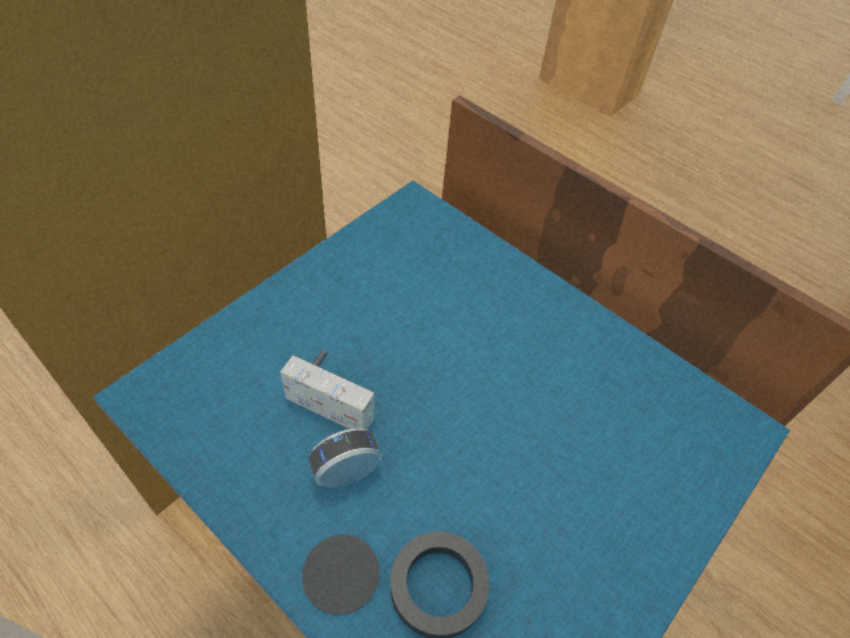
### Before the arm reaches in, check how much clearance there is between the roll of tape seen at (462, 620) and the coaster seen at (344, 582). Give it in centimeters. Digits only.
1.4

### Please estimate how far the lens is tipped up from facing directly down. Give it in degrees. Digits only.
37

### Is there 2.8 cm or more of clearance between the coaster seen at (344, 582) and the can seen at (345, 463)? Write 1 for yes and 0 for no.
1

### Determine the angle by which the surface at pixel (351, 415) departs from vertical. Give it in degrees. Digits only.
0

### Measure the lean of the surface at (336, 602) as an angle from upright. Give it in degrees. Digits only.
90

